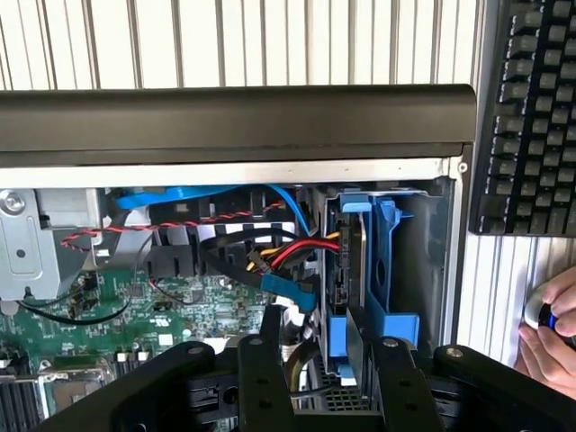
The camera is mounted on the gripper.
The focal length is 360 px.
How far does the blue-framed disk @ 361,270 lie from the point of view of this shot in centimetres? -> roughly 21.2 centimeters
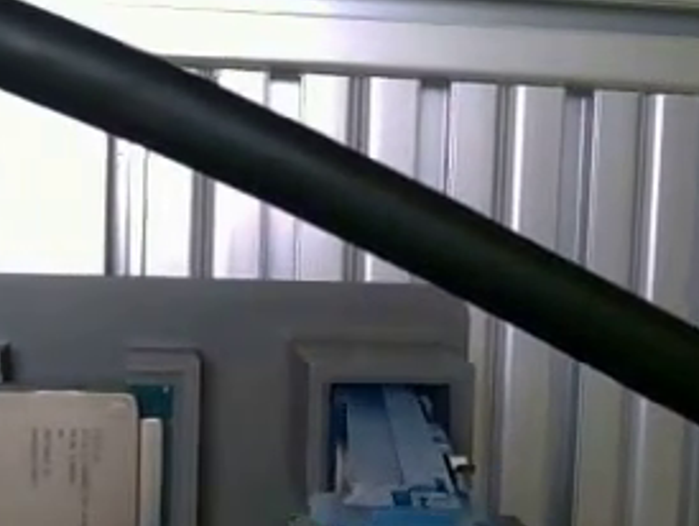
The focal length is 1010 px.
How far does the spot at pixel 1,465 lie from the point of view of this shot in centimetres? -> roughly 23.6 centimeters
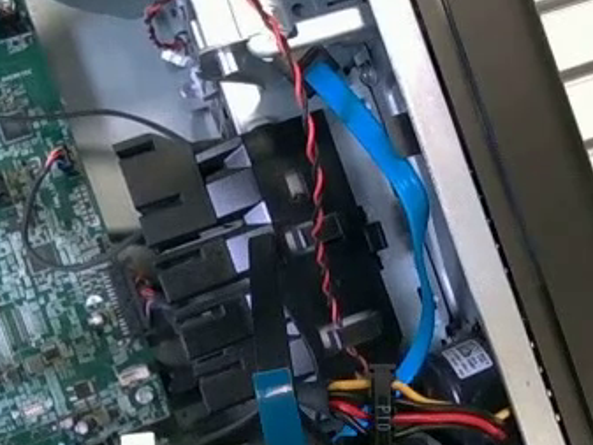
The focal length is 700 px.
How far does the spot at pixel 29,109 lie from the point of view of this shot in centimetres? -> roughly 31.5 centimeters
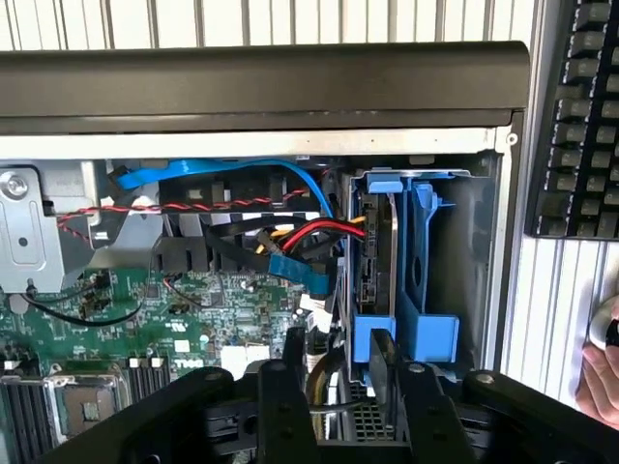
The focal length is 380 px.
How far does the spot at pixel 228,27 lie from the point of view of this shot in centimetres? -> roughly 31.9 centimeters
